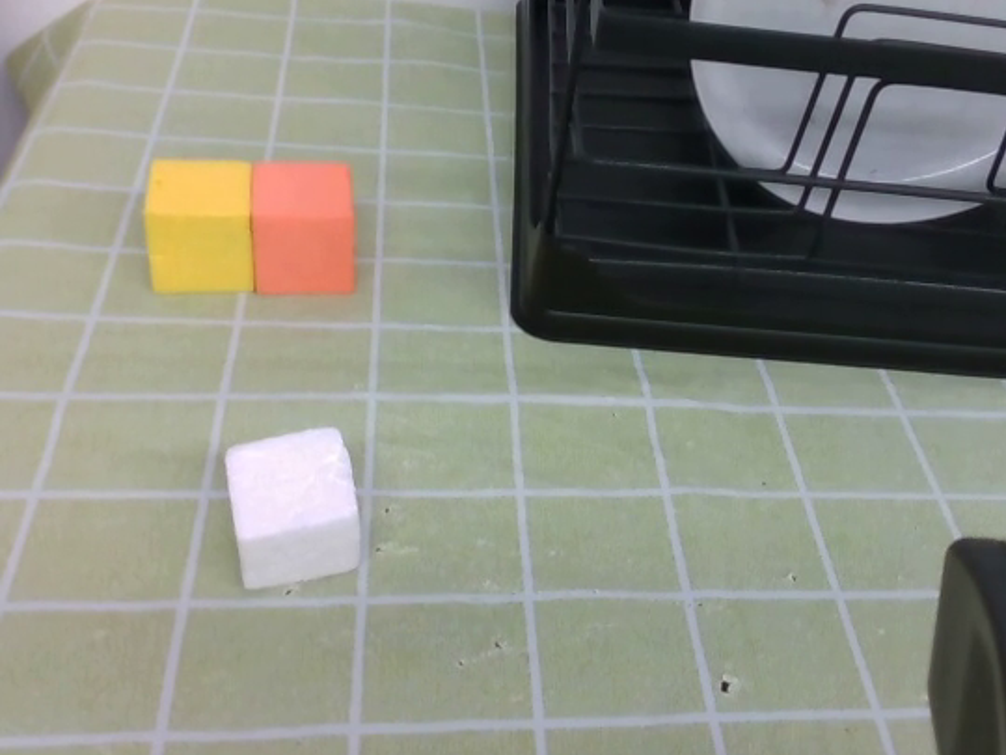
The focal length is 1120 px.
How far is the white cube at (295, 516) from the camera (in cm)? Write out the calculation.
Physical span ≈ 4.5 cm
Opposite edges: (283, 435), (306, 581)
Apparent span = √((306 − 283)² + (581 − 435)²) = 148 px
Distance = focal length × physical span / apparent span = 1120 × 4.5 / 148 = 34.1 cm
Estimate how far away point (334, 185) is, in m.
0.45
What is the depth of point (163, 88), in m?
0.57
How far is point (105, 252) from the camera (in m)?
0.46
